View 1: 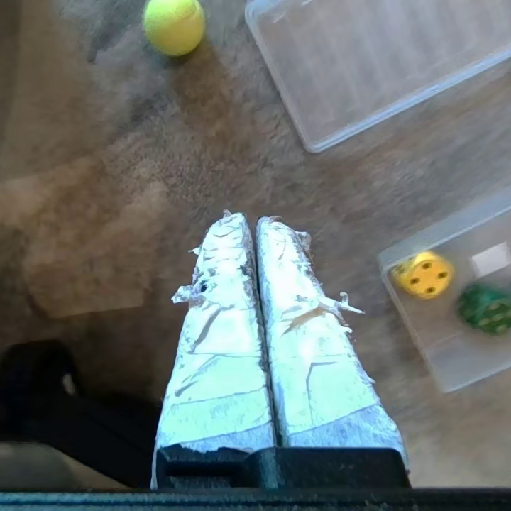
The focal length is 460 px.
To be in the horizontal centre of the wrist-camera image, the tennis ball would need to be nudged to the right.
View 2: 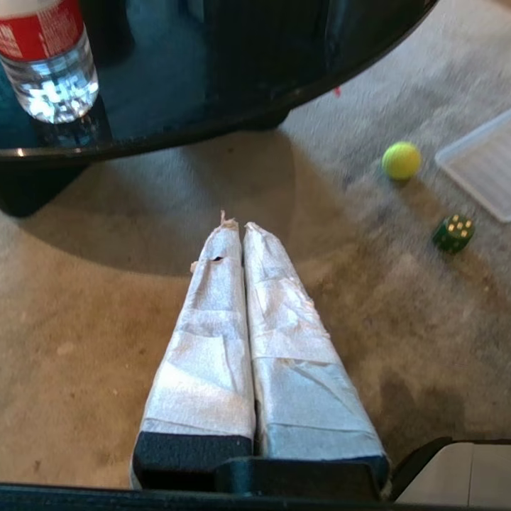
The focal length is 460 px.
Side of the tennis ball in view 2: right.
